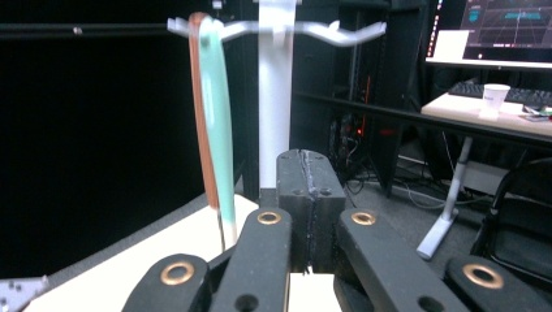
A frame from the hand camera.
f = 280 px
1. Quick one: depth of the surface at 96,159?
Approx. 118.6 cm.
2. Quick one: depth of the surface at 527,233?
Approx. 89.3 cm.
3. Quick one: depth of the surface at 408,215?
Approx. 165.8 cm.
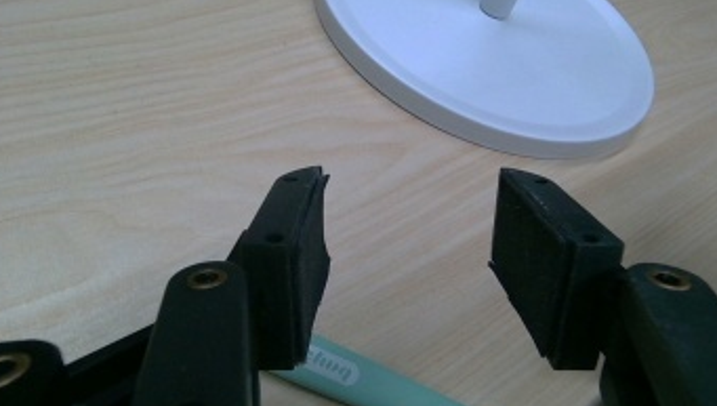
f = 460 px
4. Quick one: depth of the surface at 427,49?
Approx. 22.9 cm.
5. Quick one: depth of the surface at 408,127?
Approx. 21.0 cm.
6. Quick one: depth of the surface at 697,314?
Approx. 6.3 cm.
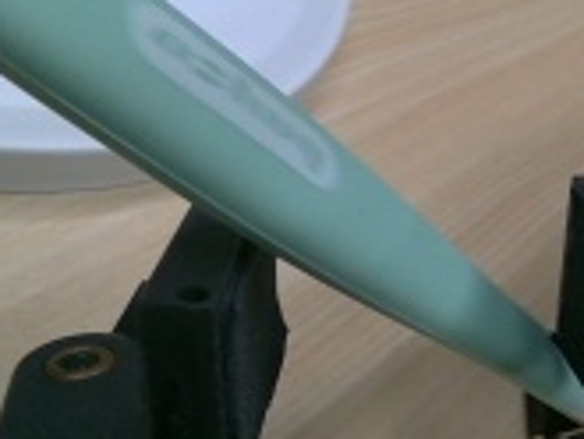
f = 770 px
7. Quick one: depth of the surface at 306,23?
Approx. 21.2 cm.
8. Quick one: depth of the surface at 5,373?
Approx. 13.6 cm.
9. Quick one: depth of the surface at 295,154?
Approx. 7.7 cm.
